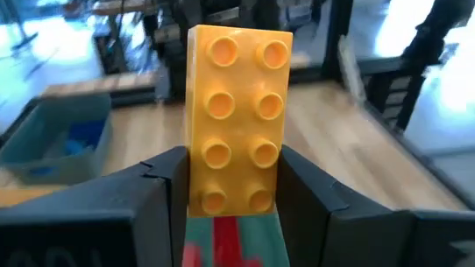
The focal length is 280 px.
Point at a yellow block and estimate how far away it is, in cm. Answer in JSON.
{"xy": [237, 71], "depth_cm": 8.9}
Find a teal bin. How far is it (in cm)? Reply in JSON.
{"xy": [62, 143], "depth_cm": 56.9}
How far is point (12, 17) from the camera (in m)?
3.690
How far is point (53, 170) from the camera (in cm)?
42.0
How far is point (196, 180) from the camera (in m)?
0.093
